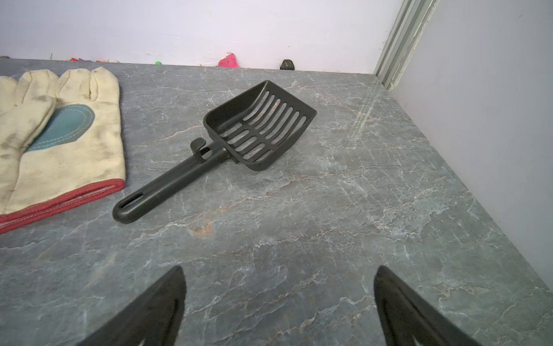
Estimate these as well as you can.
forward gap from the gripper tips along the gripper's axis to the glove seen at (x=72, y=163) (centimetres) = 11.4
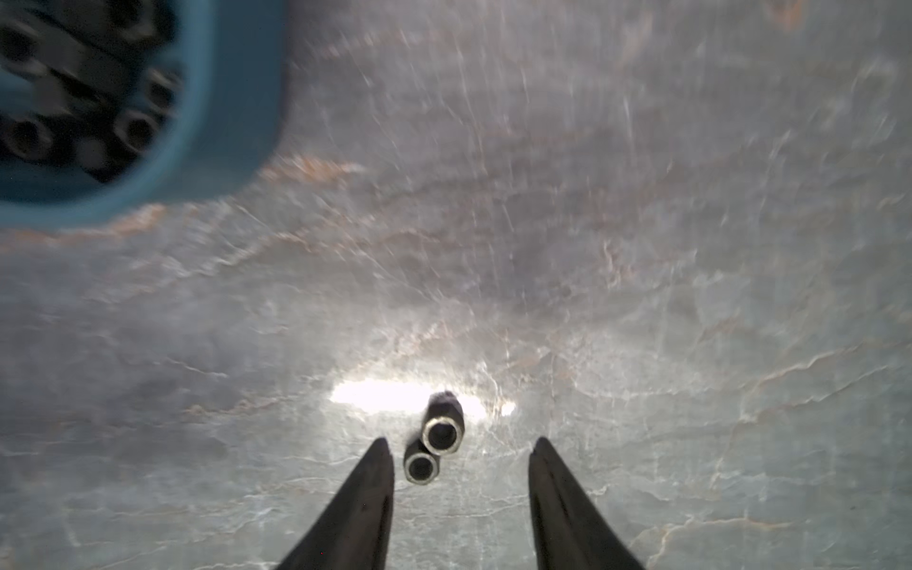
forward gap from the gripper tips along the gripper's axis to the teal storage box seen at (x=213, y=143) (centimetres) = 4.5
